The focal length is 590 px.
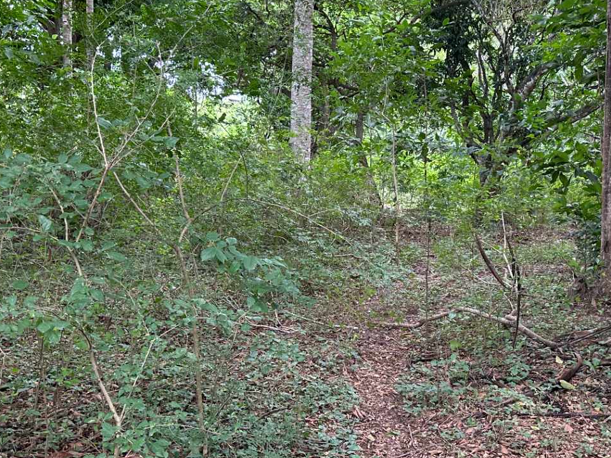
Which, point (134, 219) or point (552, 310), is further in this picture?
point (552, 310)

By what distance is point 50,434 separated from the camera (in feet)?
10.0

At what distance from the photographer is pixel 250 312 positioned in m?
3.36

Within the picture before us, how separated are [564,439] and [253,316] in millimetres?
2034

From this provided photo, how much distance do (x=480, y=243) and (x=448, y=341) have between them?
0.90 meters

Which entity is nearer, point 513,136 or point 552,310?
point 552,310

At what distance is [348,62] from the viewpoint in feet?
29.8

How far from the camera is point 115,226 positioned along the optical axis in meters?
3.51

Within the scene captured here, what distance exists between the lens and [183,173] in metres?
3.60

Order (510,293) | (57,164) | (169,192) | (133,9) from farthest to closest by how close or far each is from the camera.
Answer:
(133,9), (510,293), (169,192), (57,164)

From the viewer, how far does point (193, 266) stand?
3.06m

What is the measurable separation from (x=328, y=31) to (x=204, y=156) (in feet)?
29.8

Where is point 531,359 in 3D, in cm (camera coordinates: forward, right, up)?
(454, 180, -103)

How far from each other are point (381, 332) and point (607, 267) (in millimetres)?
2255

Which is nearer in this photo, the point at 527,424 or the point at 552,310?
the point at 527,424

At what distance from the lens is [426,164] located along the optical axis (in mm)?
6859

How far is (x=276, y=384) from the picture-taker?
153 inches

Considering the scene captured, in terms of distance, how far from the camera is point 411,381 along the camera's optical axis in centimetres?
440

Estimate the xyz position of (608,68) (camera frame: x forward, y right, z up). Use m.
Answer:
(5.16, 2.87, 1.52)

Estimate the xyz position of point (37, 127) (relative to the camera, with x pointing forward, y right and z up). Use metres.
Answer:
(3.83, -1.65, 0.65)

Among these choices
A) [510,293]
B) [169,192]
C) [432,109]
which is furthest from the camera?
[432,109]

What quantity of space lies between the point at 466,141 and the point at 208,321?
25.9ft

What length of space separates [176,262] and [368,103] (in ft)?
21.3
